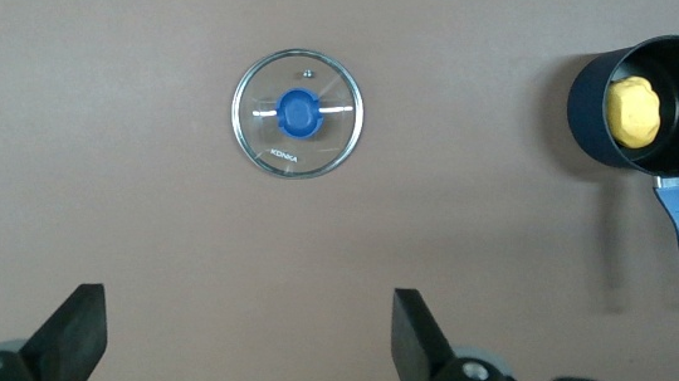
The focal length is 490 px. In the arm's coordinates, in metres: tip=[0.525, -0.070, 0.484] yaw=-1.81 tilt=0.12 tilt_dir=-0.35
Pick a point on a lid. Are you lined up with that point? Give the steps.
Lid: pixel (298, 113)
Where the gripper would land: (269, 189)
Error right in the image ≈ 0.039 m
Error up in the image ≈ 0.098 m
Image right, in the arm's axes = (cos(yaw), sin(yaw)) = (cos(-1.81), sin(-1.81)) = (-0.237, -0.972)
Image up, in the arm's axes = (-sin(yaw), cos(yaw)) = (0.972, -0.237)
Move = error right · image right + error up · image up = 0.039 · (-0.237, -0.972) + 0.098 · (0.972, -0.237) = (0.086, -0.061) m
Target = tip + move = (0.525, -0.070) + (0.086, -0.061) = (0.611, -0.131) m
Length of the move = √(0.086² + (-0.061)²) = 0.105 m
Lined up (within 0.02 m)? 0.105 ≥ 0.02, so no
